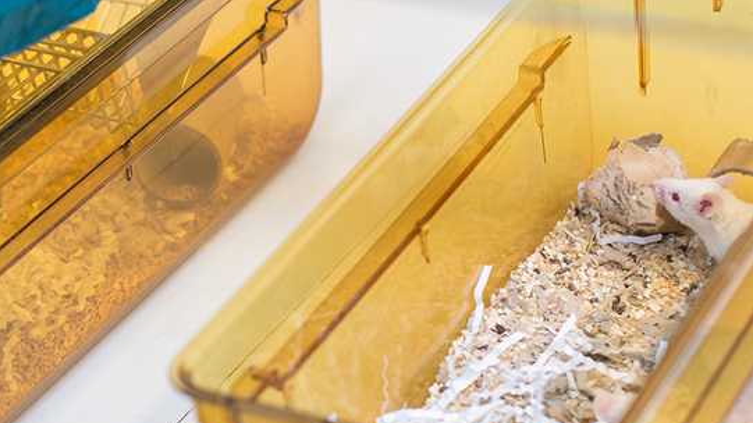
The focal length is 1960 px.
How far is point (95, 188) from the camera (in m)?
0.904
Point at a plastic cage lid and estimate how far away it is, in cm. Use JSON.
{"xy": [25, 89], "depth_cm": 89.1}
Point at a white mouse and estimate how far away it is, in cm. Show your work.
Location: (706, 210)
Edges: (659, 180), (742, 231)
Size in the image = √((742 - 659)² + (231 - 180)²) = 97 px
Physical size ≈ 4.4 cm
Depth = focal length × physical size / size in the image = 1960 × 4.4 / 97 = 88.9 cm
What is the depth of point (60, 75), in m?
0.899
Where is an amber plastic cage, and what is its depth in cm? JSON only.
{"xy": [53, 170], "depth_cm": 89.7}
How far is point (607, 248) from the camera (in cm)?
93.2
